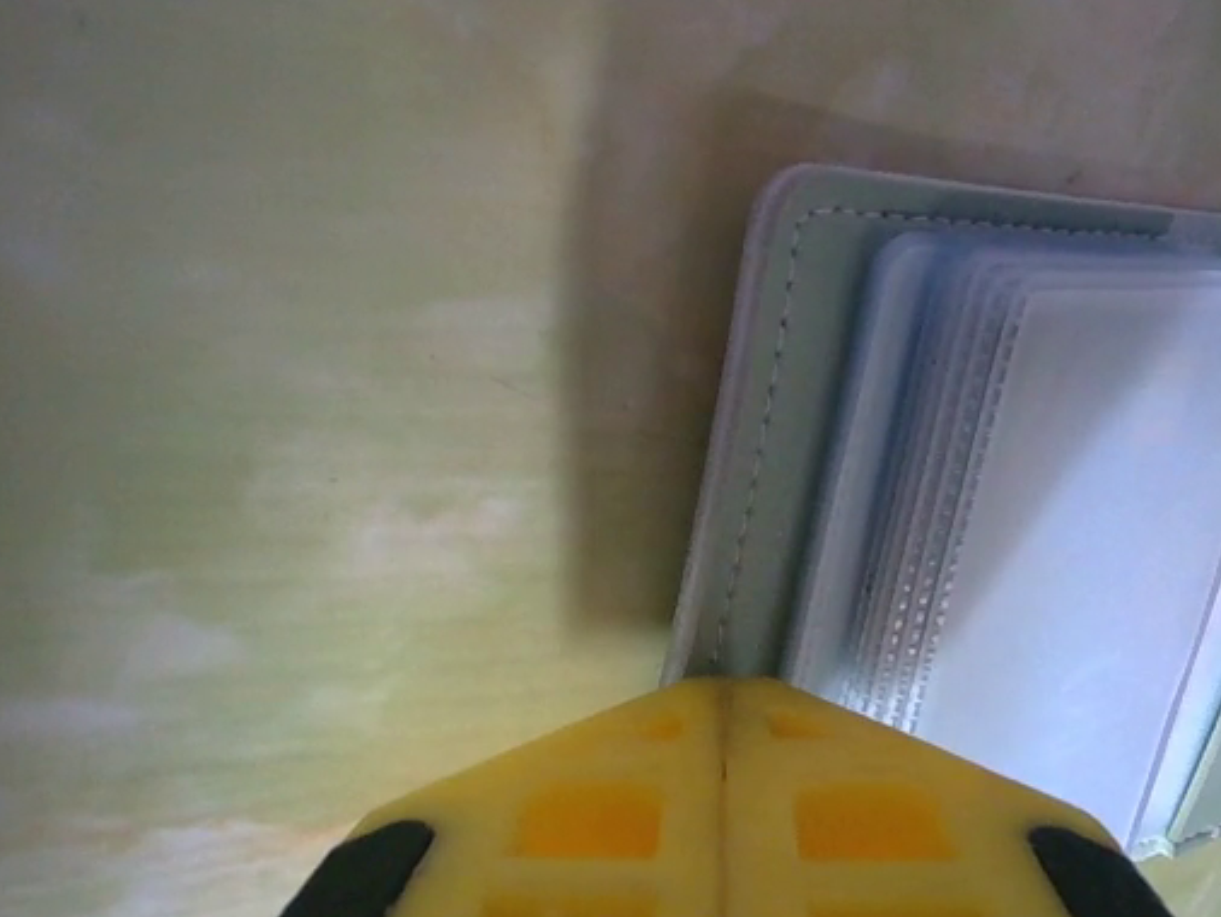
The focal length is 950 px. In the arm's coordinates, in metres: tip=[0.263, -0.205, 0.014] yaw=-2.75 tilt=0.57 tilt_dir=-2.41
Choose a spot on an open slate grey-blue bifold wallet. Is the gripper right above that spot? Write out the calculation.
Open slate grey-blue bifold wallet: at (1077, 495)
Where the gripper would land: (725, 669)
Gap right in the picture: about 0.036 m
Gap up in the picture: about 0.016 m
Picture right, in the arm's axes = (cos(yaw), sin(yaw)) = (cos(-2.75), sin(-2.75)) = (-0.924, -0.382)
Picture up, in the arm's axes = (-sin(yaw), cos(yaw)) = (0.382, -0.924)
Move = gap right * picture right + gap up * picture up = 0.036 * (-0.924, -0.382) + 0.016 * (0.382, -0.924) = (-0.027, -0.029) m
New position = tip + move = (0.263, -0.205) + (-0.027, -0.029) = (0.236, -0.234) m
Distance to move = sqrt((-0.027)^2 + (-0.029)^2) = 0.040 m
Lined up (within 0.02 m)? 0.040 >= 0.02, so no
